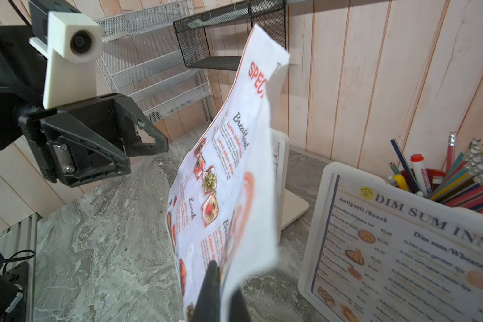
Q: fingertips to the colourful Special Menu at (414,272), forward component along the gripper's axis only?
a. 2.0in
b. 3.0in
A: b.
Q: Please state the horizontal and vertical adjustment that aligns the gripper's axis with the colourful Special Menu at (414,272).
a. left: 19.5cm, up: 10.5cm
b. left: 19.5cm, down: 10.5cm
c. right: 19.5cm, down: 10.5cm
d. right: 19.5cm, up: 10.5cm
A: c.
